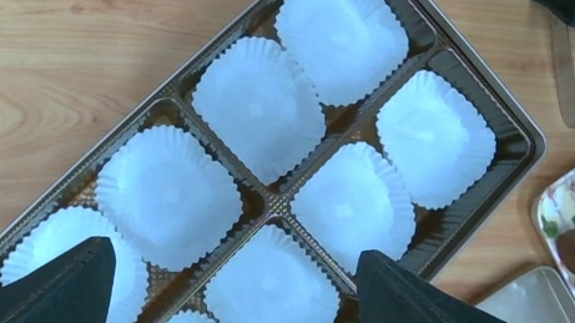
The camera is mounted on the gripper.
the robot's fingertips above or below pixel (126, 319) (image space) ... above
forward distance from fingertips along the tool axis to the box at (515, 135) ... 18 centimeters
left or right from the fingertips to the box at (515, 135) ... right
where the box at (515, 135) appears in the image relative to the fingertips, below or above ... above
